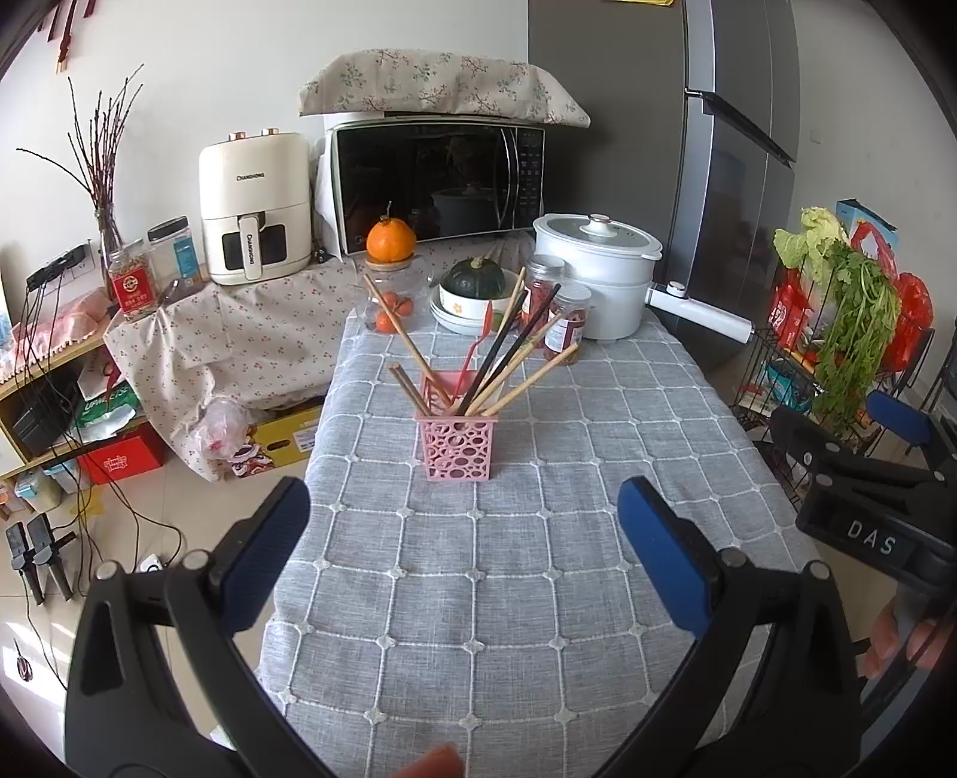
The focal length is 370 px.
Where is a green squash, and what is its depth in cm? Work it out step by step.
Position in the image: (477, 276)
Edge pixels: (444, 277), (505, 277)
Span in pixels = 505 − 444 = 61 px
Actual span ≈ 10.4 cm
Distance = focal length × actual span / span in pixels = 370 × 10.4 / 61 = 63.1 cm
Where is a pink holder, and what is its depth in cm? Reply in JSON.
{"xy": [456, 444], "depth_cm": 35.6}
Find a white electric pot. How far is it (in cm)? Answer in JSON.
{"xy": [613, 258], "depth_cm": 50.5}
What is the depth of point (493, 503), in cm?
36.4
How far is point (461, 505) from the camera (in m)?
0.363
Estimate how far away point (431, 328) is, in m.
0.639
